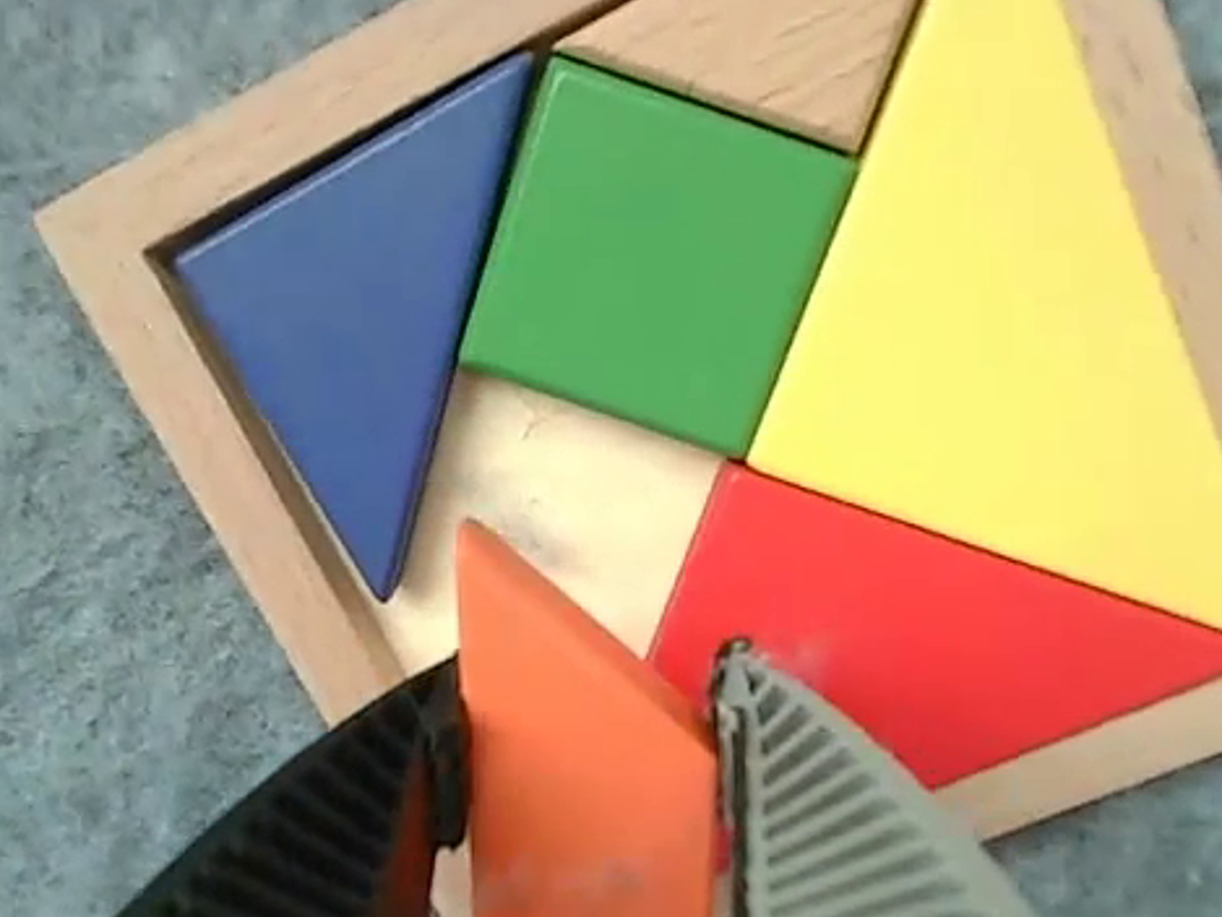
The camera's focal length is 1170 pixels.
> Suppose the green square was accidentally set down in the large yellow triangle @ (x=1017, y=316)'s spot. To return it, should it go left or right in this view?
left
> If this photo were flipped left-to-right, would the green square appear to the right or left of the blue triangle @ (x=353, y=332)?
left
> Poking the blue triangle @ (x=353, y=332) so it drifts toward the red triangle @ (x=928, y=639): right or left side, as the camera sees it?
left
